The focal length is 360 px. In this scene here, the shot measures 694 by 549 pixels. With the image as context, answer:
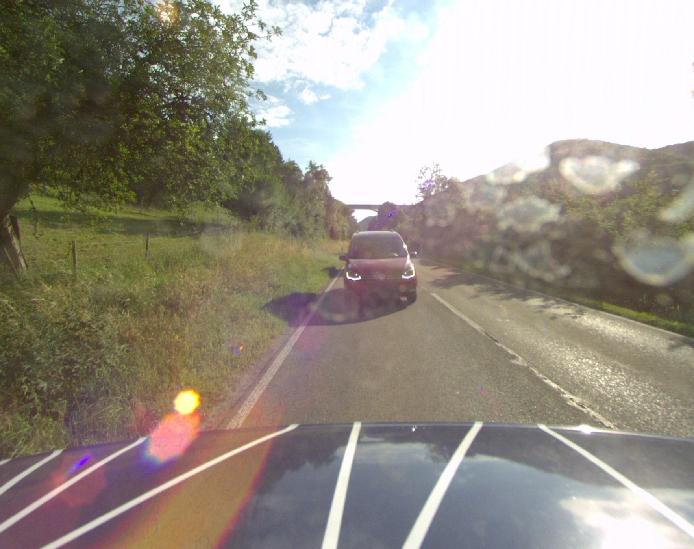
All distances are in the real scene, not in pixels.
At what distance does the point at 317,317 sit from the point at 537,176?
50.9 feet

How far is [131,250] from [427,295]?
11.8m

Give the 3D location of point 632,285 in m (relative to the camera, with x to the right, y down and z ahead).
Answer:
(10.20, 0.38, 12.56)

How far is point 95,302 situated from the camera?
6401 millimetres

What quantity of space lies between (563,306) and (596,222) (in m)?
5.06

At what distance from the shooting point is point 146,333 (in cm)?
560

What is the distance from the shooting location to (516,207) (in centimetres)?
1738

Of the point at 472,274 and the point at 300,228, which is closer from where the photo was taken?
the point at 472,274

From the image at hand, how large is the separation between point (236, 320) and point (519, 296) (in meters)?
7.55

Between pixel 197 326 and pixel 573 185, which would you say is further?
pixel 573 185

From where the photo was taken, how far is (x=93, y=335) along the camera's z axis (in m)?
4.35

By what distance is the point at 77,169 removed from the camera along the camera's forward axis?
8184mm

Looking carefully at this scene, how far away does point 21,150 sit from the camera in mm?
4735

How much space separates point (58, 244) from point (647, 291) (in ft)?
66.0

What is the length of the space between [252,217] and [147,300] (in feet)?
56.9

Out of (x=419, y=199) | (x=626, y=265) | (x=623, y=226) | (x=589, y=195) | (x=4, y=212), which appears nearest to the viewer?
(x=4, y=212)

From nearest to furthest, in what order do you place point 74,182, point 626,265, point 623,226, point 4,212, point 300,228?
1. point 4,212
2. point 74,182
3. point 626,265
4. point 623,226
5. point 300,228

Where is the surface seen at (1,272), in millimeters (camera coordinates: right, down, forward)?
(-6349, -62, 6826)

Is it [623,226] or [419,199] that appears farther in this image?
[419,199]

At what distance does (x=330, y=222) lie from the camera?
5850cm

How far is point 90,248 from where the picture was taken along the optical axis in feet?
44.7

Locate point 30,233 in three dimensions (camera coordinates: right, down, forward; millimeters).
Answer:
(-6080, -810, 7062)

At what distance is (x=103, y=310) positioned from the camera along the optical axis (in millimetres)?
6127
